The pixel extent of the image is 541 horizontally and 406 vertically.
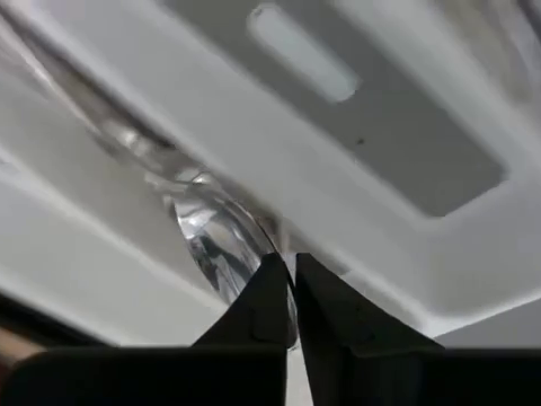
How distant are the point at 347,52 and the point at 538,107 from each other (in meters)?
0.061

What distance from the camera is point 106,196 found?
0.149 m

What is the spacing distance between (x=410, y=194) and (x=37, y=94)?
156 millimetres

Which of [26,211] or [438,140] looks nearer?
[438,140]

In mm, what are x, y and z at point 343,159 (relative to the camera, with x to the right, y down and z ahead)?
(28, -17, 143)

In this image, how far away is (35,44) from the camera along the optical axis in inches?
4.86

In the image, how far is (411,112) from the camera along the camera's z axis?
128 mm

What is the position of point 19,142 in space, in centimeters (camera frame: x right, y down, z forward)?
(-9.8, -2.4, 13.6)

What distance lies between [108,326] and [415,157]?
0.163m

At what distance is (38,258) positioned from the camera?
0.170m

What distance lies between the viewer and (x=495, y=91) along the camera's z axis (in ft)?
0.379

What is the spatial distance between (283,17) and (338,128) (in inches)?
1.68

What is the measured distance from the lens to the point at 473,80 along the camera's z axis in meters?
0.116

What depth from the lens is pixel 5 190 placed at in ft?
0.552

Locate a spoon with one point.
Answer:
(213, 244)

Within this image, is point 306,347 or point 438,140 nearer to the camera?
point 306,347

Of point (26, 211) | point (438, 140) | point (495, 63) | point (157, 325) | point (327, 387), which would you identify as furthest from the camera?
point (157, 325)

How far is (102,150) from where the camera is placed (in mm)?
152
